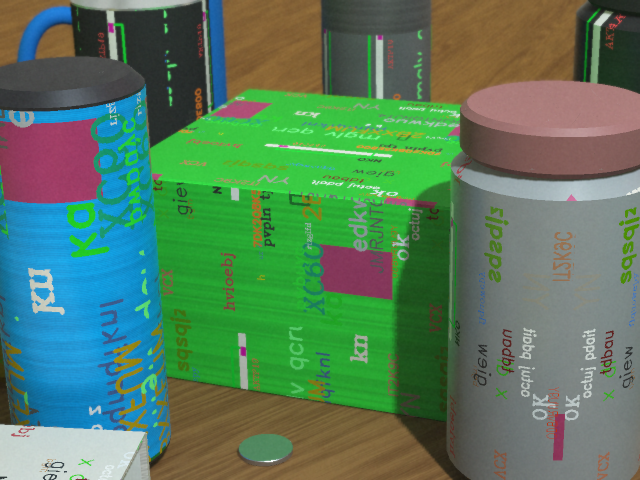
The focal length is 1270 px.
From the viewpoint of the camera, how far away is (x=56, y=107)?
36.9cm

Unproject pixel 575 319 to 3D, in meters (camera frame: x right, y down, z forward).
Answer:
(0.075, 0.023, 0.372)

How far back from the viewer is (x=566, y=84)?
0.402 meters

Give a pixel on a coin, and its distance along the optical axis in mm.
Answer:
[265,450], 435 mm

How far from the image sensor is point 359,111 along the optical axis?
539mm

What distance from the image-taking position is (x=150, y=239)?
0.405m

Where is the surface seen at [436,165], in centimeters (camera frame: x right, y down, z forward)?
(4.3, -2.7, 46.7)

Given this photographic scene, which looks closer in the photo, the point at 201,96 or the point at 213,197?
the point at 213,197

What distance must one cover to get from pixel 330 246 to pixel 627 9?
158 mm

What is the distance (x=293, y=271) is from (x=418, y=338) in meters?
0.051

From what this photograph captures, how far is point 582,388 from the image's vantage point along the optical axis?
381 mm

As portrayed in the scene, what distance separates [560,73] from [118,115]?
10.652 ft

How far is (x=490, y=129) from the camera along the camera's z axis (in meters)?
0.365

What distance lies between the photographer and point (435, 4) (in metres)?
4.495

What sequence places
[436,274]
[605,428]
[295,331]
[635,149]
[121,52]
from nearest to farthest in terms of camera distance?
[635,149] → [605,428] → [436,274] → [295,331] → [121,52]

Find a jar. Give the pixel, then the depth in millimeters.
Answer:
(545, 284), 369 millimeters

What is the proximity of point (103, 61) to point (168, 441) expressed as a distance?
0.131m

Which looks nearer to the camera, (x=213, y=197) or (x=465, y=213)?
(x=465, y=213)

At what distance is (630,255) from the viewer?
0.371 metres
